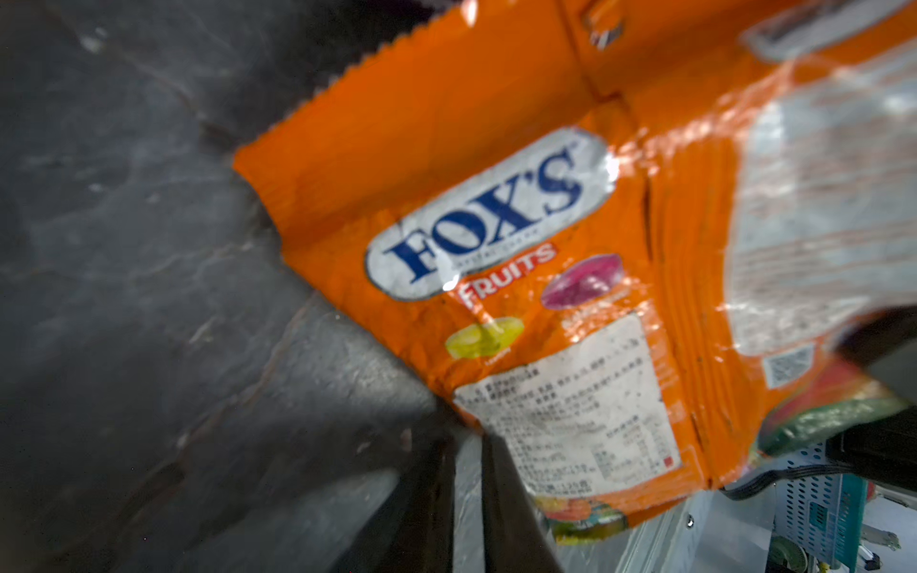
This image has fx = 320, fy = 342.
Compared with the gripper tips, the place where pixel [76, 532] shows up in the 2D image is lower.
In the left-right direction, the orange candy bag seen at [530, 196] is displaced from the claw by 1.1 cm right.
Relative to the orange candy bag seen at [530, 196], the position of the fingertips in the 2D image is lower.
